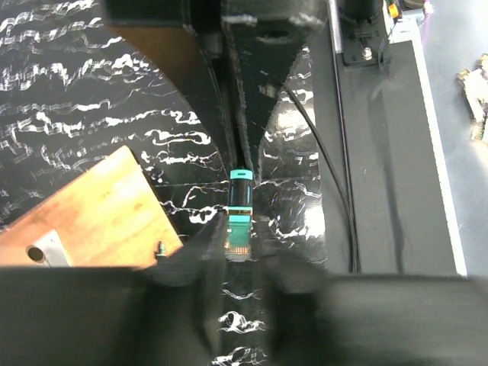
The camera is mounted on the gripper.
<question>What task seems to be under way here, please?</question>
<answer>A small electronic-looking part seems to be being handled above a black marble-patterned surface.</answer>
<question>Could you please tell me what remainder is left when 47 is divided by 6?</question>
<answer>Dividing 47 by 6 leaves a remainder of 5.</answer>
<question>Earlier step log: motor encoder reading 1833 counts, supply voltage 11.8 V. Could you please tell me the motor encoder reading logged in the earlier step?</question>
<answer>1833 counts</answer>
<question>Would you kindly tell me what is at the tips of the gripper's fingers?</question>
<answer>A small black and teal piece</answer>
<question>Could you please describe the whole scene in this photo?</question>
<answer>Dark gripper fingers reach down from the top of the view, with a small black and teal piece at their tips. Below is a black surface with white marble-like veins, with a wooden board on the left and a dark grey panel with a light edge on the right. Thin dark cables run along the panel, and blurry dark shapes cover the bottom of the view.</answer>
